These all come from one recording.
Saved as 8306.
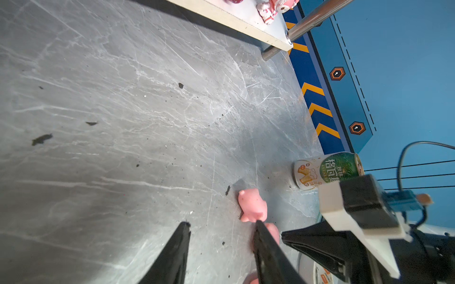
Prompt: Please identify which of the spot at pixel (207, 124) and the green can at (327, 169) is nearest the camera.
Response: The spot at pixel (207, 124).

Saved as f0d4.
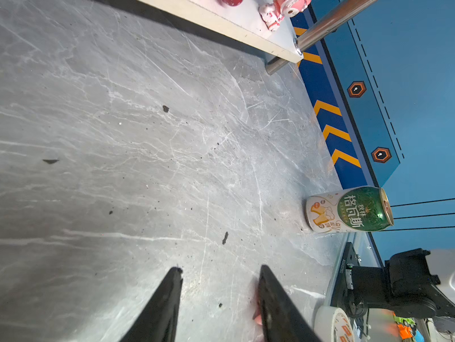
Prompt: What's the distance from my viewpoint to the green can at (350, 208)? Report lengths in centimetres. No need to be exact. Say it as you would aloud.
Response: Thirty centimetres.

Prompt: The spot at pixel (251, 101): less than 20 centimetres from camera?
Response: No.

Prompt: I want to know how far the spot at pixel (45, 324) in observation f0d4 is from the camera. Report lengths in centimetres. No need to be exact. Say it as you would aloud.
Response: Ten centimetres.

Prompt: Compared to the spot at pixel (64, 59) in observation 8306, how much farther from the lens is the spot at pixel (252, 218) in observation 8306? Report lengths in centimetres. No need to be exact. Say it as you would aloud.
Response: Nine centimetres.

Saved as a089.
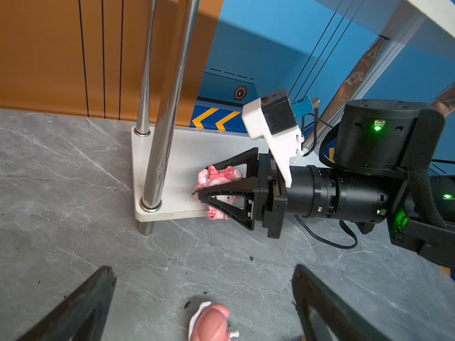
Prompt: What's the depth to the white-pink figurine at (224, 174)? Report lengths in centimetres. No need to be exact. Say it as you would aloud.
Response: Twenty-six centimetres.

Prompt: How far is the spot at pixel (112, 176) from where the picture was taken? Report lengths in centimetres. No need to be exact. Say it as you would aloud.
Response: Thirty-three centimetres.

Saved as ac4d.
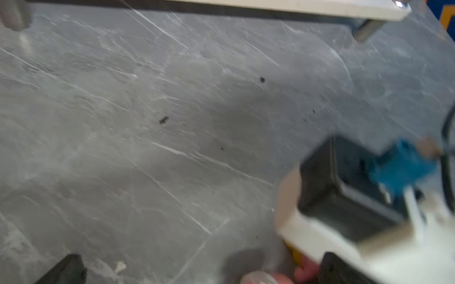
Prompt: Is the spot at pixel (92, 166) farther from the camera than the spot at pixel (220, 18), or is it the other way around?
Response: The spot at pixel (220, 18).

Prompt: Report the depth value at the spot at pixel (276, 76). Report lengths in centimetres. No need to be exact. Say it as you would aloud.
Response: Thirty centimetres.

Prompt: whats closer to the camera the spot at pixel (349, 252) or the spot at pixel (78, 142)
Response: The spot at pixel (349, 252).

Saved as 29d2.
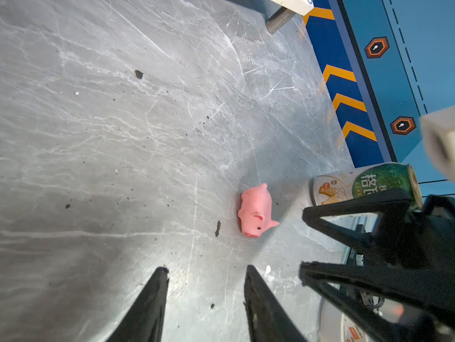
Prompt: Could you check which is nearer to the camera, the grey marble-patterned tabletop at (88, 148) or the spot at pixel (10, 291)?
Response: The spot at pixel (10, 291).

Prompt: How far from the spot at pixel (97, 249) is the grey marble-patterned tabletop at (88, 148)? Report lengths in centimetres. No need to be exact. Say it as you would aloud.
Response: Six centimetres.

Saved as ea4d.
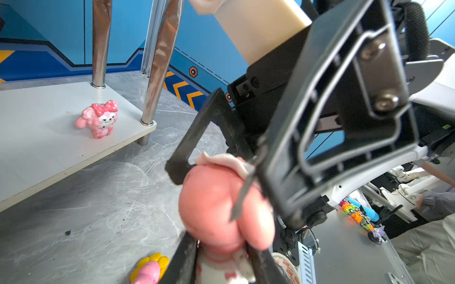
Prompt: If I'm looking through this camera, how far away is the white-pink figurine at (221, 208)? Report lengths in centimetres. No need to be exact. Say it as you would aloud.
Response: Seven centimetres.

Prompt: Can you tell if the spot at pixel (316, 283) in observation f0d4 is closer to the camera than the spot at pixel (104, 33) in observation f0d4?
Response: No.

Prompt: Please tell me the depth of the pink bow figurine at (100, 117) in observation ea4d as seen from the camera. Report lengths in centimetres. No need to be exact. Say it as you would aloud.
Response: Twenty-eight centimetres.

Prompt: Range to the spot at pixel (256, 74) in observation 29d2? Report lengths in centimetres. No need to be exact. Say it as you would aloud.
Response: Twenty-eight centimetres.

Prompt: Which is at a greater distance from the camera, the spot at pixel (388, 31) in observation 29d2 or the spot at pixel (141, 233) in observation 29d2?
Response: The spot at pixel (388, 31) in observation 29d2.

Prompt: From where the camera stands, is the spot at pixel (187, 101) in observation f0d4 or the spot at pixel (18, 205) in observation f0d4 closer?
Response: The spot at pixel (18, 205) in observation f0d4.

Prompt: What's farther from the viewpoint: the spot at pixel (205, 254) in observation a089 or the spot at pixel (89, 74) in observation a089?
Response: The spot at pixel (89, 74) in observation a089.

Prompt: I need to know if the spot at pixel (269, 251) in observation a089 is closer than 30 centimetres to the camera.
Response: No.

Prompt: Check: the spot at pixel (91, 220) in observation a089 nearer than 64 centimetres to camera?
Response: Yes.

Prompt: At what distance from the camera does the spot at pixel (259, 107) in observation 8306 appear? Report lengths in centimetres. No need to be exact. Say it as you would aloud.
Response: Thirty-three centimetres.

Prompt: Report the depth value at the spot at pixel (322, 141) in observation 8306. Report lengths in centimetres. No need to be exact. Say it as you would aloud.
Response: Sixty-five centimetres.

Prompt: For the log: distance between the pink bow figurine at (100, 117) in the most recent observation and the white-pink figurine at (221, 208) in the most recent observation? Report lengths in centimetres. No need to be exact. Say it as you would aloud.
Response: Thirty centimetres.

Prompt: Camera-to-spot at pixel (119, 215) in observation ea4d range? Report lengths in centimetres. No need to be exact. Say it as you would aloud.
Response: Twenty-nine centimetres.

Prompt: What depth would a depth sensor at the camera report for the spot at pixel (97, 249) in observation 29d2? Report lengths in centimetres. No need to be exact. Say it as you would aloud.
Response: Eleven centimetres.

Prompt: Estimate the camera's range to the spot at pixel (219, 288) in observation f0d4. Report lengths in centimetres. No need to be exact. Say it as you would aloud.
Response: Nineteen centimetres.

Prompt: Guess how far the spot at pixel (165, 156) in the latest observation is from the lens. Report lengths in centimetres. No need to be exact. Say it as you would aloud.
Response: Forty-four centimetres.

